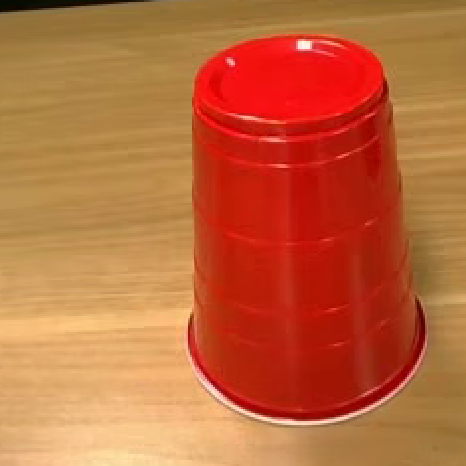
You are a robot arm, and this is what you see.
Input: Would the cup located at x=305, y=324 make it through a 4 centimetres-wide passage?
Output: Nope.
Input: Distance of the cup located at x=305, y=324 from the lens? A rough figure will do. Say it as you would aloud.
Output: Twenty-six centimetres.
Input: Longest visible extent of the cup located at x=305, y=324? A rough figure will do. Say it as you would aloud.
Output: Fourteen centimetres.
